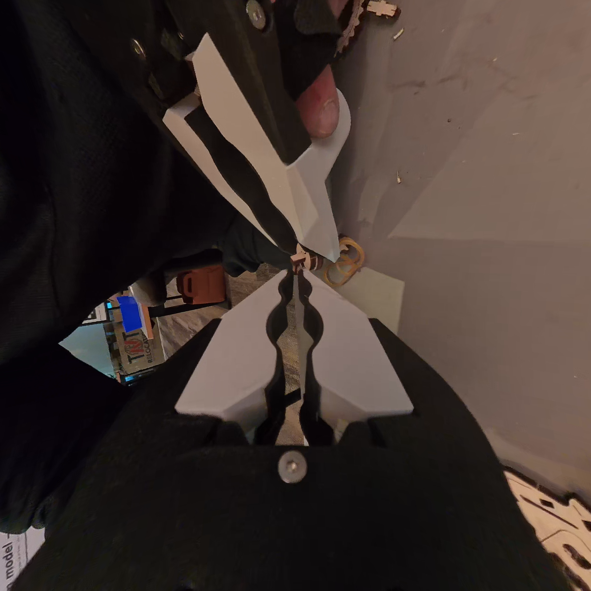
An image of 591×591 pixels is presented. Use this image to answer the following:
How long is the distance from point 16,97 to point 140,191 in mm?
80

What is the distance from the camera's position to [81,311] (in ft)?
0.74

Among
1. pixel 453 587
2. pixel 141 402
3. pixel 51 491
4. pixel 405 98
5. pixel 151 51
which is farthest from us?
pixel 51 491

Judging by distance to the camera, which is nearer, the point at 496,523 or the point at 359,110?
the point at 496,523

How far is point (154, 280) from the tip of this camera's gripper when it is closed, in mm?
300

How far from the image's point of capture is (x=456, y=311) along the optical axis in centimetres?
11.7

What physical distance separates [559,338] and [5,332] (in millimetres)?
338

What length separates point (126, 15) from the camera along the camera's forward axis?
0.253ft

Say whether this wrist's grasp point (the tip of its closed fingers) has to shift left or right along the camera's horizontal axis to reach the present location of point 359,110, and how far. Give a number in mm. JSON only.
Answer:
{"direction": "right", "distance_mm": 35}

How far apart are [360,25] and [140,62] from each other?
11.2 cm

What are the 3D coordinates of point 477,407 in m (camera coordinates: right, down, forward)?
(0.086, 0.053, 0.118)

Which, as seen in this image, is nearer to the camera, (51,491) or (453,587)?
(453,587)

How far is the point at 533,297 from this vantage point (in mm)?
95

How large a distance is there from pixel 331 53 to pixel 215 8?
0.04 m

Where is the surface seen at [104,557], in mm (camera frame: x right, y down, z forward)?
(-30, 41, 39)

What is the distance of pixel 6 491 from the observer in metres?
0.18

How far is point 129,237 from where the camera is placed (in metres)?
0.22

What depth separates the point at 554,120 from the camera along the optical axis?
0.274 feet

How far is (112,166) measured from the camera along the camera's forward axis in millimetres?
183

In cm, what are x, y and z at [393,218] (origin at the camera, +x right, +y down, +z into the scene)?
(5.3, -4.2, 13.4)

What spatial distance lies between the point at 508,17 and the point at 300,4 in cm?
7.7

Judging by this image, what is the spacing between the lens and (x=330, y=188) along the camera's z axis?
0.16 m

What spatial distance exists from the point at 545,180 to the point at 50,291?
1.002 feet

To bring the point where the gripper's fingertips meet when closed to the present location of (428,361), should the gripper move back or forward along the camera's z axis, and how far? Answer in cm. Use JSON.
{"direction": "back", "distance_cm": 2.0}

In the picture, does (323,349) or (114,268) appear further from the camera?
(114,268)

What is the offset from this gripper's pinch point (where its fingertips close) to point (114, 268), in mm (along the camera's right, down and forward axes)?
(-165, -10, 73)

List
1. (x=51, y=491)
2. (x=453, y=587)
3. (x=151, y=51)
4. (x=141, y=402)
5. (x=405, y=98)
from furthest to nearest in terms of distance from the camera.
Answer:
1. (x=51, y=491)
2. (x=405, y=98)
3. (x=151, y=51)
4. (x=141, y=402)
5. (x=453, y=587)
